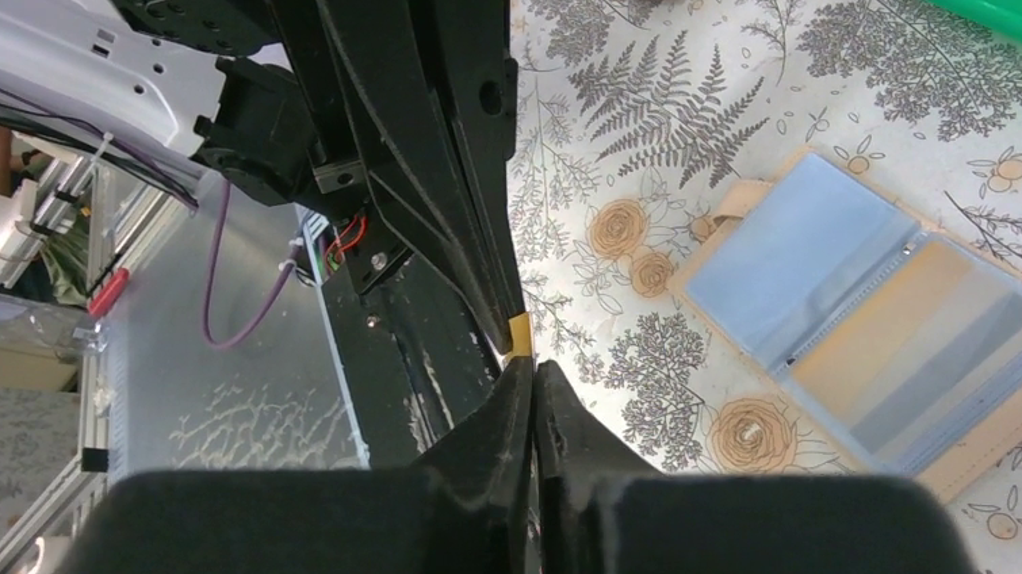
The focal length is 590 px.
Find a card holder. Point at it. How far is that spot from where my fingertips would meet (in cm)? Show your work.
Where the fingertips would meet: at (535, 368), depth ≈ 14.9 cm
Card holder: at (926, 349), depth ≈ 24.5 cm
Forward = object depth − fingertip depth = 24.5 − 14.9 = 9.6 cm
Right of the fingertips ≈ 16.4 cm
Down from the fingertips ≈ 0.4 cm
Straight-line distance = √(forward² + right² + down²) = √(9.6² + 16.4² + 0.4²) = 19.0 cm
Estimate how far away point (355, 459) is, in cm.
43.1
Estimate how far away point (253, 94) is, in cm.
40.5
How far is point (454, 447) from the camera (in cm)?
8.5
